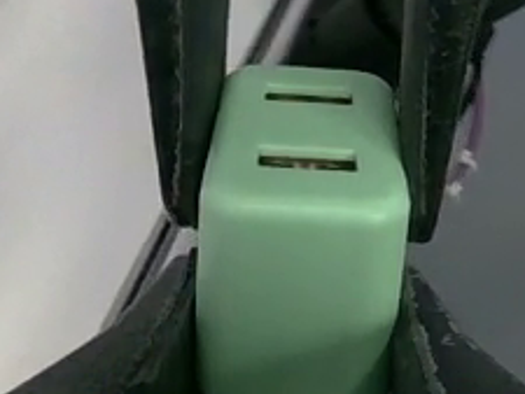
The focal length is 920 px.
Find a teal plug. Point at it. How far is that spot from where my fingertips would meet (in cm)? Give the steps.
Where the fingertips would meet: pixel (305, 282), depth ≈ 14.9 cm
Teal plug: pixel (302, 262), depth ≈ 11.7 cm
Forward = object depth - fingertip depth = 11.7 - 14.9 = -3.2 cm
Right of the fingertips ≈ 0.1 cm
Down from the fingertips ≈ -0.6 cm
Distance = √(forward² + right² + down²) = √((-3.2)² + 0.1² + (-0.6)²) = 3.3 cm
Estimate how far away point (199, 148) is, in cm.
12.2
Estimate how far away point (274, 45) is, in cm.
53.9
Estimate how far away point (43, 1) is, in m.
0.460
